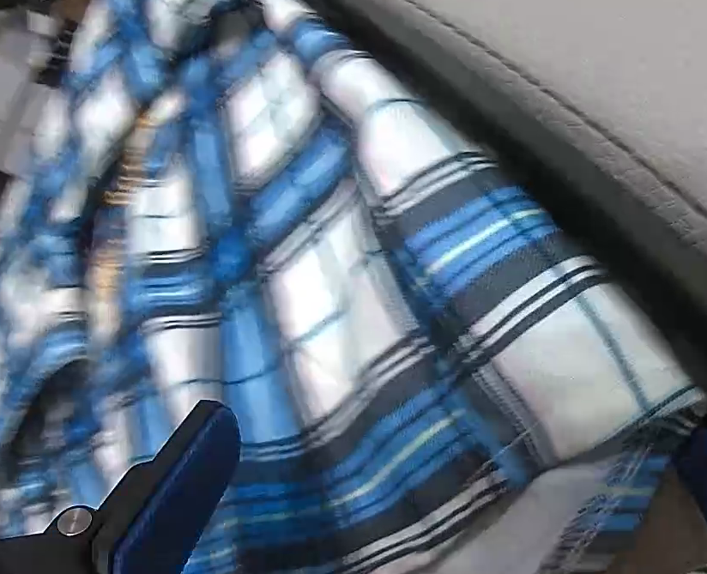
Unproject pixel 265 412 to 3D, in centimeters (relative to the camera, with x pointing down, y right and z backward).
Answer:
(3.9, -2.8, -16.2)

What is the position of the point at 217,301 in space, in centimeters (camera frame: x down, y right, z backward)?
(0.6, -5.2, -19.7)

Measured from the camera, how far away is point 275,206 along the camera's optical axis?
0.189 m

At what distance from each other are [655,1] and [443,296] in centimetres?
7.6

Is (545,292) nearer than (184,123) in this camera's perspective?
Yes

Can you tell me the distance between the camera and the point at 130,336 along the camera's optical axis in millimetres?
239

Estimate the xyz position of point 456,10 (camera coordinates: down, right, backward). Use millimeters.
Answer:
(-58, 20, -99)

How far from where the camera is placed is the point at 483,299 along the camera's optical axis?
11.0 cm

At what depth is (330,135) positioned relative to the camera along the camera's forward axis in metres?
0.177

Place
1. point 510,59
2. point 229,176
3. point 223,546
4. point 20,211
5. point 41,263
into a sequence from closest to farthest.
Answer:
point 510,59, point 223,546, point 229,176, point 41,263, point 20,211

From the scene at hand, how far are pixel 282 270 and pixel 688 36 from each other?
0.459 feet

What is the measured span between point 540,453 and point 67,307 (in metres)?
0.261

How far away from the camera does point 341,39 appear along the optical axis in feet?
0.552

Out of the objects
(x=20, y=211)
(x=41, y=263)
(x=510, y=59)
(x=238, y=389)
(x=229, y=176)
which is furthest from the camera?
(x=20, y=211)

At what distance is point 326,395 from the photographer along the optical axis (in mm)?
152

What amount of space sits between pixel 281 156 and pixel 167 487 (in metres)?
0.138

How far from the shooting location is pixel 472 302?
0.368ft

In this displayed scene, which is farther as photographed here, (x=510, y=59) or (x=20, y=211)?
(x=20, y=211)

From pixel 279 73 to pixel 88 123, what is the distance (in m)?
0.163

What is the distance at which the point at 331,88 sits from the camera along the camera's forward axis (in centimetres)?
16.0

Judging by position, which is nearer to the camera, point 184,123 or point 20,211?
point 184,123

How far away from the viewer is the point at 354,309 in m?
0.149

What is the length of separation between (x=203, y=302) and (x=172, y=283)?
0.86 inches
